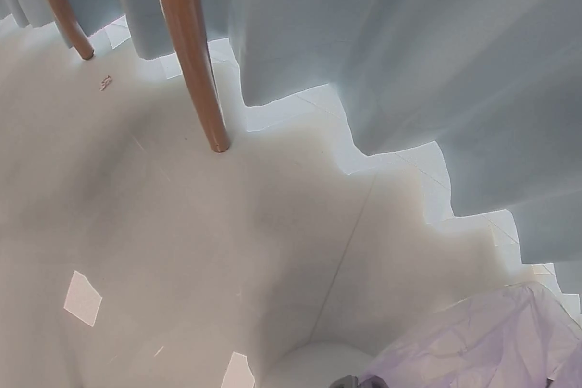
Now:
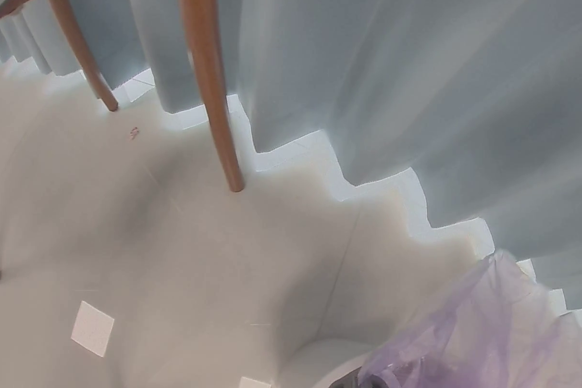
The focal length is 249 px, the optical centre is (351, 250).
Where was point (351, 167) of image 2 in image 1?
[364, 133]
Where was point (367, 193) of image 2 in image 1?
[381, 166]
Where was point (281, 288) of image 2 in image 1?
[269, 276]
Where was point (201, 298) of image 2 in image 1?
[171, 284]
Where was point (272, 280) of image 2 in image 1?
[258, 265]
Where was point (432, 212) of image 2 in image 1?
[456, 198]
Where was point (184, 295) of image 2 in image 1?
[151, 279]
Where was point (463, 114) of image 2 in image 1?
[515, 77]
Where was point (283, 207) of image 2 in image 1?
[278, 175]
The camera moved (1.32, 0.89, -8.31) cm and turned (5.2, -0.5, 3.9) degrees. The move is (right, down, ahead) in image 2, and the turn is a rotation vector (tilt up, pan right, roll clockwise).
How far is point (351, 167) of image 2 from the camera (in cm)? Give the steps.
Same point in image 1: (364, 133)
Lens distortion: too large to triangulate
Depth ≈ 40.3 cm
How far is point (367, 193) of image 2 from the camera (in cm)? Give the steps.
Same point in image 1: (381, 166)
Lens distortion: small
Without the rotation = (381, 166) rotated by (-5.2, 0.5, -3.9) degrees = (378, 189)
Disparity in x = 378 - 367 = 11 px
Pixels from centre = 378 - 351 = 27 px
Depth = (focal length * move right - pixels from centre * move ahead) / disparity = (249 * 1.32 - 27 * (-8.31)) / 11 = (328.68 - (-224.37)) / 11 = 553.05 / 11 = 50.3 cm
